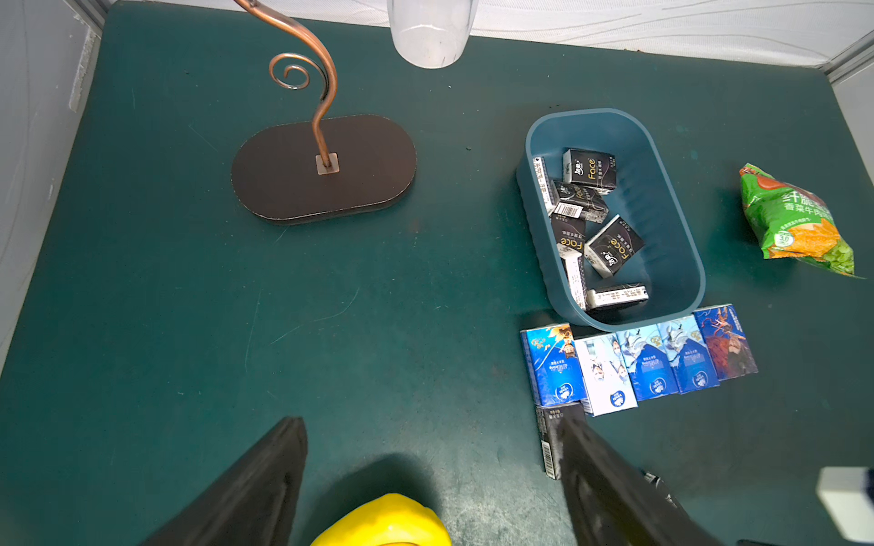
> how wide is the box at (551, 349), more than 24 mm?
Yes.
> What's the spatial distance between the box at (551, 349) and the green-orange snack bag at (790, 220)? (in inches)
13.0 in.
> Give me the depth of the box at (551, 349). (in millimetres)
327 mm.
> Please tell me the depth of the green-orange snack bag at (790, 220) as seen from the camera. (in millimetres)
363 mm.
